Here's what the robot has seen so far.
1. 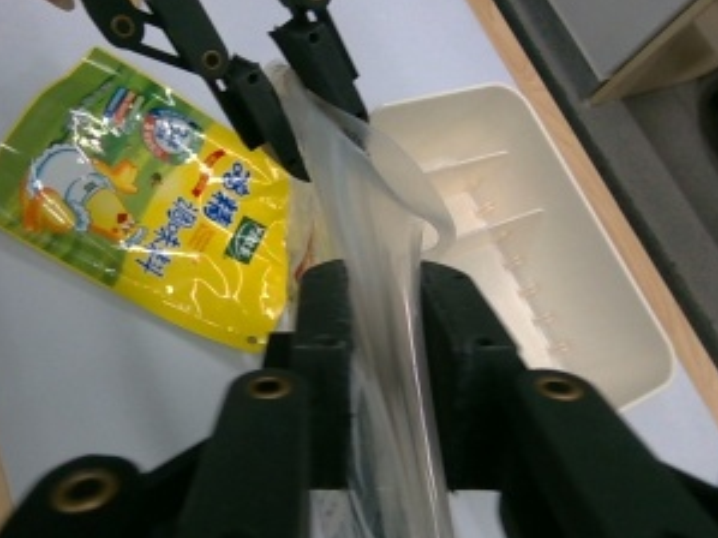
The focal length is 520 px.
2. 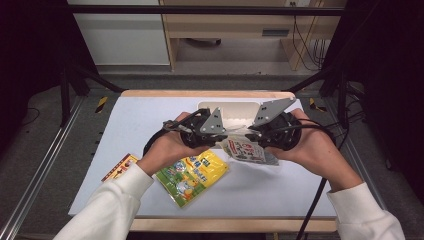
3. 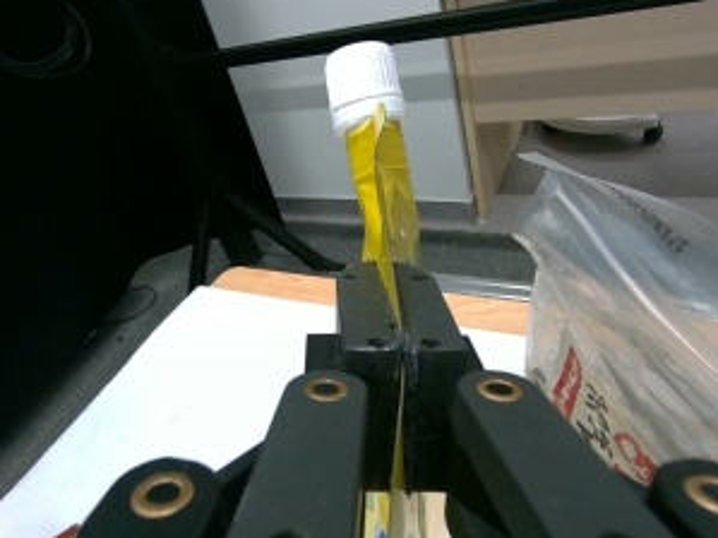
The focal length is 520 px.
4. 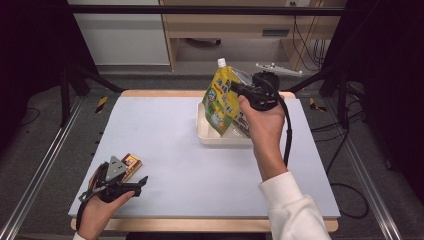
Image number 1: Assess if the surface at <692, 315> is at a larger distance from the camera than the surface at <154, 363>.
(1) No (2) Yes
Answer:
(2) Yes
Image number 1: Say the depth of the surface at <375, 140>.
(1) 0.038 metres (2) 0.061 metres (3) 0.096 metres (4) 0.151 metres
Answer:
(4) 0.151 metres
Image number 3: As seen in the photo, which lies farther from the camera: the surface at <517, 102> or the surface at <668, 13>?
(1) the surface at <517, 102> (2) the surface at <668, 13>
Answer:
(1) the surface at <517, 102>
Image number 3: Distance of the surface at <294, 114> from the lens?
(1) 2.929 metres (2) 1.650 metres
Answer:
(2) 1.650 metres
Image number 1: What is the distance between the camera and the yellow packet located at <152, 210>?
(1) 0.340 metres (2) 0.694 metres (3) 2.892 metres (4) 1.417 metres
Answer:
(1) 0.340 metres
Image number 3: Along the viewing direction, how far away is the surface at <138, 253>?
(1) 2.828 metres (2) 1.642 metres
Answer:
(2) 1.642 metres
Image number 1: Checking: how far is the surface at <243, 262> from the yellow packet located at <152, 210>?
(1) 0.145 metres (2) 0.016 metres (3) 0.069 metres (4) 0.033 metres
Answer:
(3) 0.069 metres
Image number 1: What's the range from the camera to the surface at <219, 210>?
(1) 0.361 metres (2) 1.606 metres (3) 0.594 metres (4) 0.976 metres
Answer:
(1) 0.361 metres
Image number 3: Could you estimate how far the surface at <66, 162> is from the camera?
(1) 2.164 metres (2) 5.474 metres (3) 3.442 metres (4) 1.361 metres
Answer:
(4) 1.361 metres
